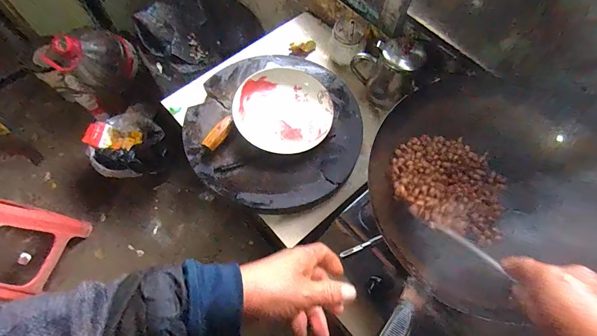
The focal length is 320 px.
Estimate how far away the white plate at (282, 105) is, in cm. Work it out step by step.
Opposite edges: (231, 110), (334, 110)
Actual span ≈ 20.8 cm
Apparent span = 334 − 231 = 103 px
Depth = focal length × actual span / apparent span = 320 × 20.8 / 103 = 64.6 cm
